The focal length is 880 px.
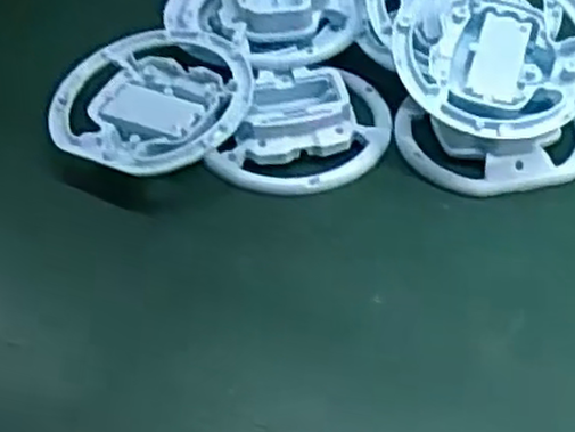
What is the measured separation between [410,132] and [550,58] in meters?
0.083

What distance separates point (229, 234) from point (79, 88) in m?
0.127

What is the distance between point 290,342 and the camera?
0.394 m

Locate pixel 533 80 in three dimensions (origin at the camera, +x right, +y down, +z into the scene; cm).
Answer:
(12.9, -7.1, 45.8)

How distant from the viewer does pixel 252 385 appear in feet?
1.250

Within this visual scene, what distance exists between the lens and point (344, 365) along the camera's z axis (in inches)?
14.94

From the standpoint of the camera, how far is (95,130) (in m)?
0.477

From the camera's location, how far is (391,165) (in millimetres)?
463

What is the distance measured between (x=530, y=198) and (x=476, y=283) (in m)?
0.064

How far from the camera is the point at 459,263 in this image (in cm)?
40.8

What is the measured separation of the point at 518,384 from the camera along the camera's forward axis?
36.2cm

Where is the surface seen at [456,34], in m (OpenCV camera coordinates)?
(0.090, -0.096, 0.470)

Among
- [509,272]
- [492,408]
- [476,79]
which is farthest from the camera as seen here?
[476,79]

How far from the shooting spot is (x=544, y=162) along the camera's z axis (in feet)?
1.466

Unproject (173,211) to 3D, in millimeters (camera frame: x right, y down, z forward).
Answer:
(-59, -2, 463)

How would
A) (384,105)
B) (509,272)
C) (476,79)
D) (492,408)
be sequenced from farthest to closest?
(384,105)
(476,79)
(509,272)
(492,408)

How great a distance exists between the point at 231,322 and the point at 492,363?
119mm

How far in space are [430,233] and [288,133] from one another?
95mm

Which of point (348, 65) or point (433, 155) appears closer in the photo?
point (433, 155)

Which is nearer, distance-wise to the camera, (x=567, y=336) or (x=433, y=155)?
(x=567, y=336)

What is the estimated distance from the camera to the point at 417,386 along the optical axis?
1.202ft

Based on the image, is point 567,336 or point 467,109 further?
point 467,109

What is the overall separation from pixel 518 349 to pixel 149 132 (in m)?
0.224
